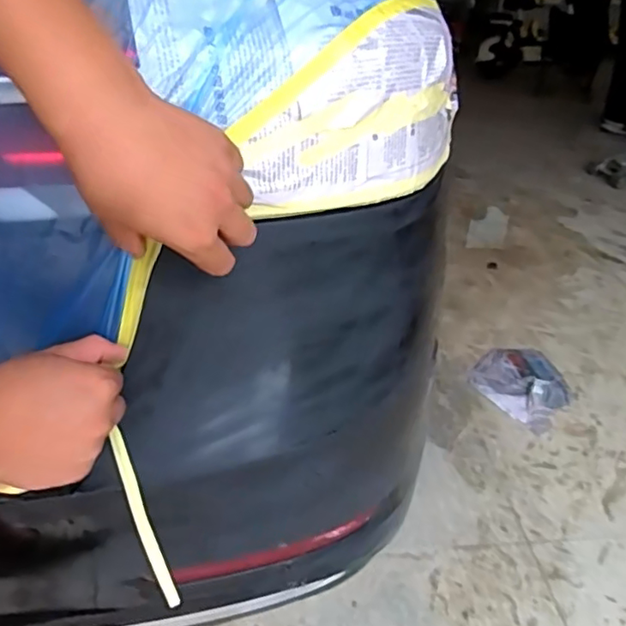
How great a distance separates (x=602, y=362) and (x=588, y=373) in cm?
7.8

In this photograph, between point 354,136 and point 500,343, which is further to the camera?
point 500,343

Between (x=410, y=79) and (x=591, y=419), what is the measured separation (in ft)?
3.965

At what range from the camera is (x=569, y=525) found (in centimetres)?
116.6

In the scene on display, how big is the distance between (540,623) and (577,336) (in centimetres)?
93.5

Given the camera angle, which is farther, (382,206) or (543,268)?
(543,268)

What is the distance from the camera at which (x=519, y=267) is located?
81.28 inches

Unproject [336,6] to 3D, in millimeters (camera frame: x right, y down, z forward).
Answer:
(18, -230, 432)

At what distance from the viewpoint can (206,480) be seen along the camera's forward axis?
0.491m

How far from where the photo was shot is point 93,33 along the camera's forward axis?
0.316 m

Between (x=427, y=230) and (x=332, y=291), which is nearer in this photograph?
(x=332, y=291)

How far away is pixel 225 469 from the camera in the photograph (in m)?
0.493

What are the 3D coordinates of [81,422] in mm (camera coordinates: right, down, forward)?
(-153, 72, 381)

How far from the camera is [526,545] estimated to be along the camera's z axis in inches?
44.45

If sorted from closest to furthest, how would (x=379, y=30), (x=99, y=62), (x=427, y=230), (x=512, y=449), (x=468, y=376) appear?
(x=99, y=62)
(x=379, y=30)
(x=427, y=230)
(x=512, y=449)
(x=468, y=376)

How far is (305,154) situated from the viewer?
1.455 feet

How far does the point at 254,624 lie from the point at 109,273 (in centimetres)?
78.8

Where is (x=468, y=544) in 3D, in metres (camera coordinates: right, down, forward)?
(0.305, 0.454, 1.126)

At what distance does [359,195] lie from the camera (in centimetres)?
48.2

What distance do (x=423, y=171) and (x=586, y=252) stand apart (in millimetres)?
1839

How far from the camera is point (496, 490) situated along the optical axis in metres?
1.242

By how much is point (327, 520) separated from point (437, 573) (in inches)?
24.00

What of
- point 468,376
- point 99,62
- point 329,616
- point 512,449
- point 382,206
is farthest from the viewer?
point 468,376
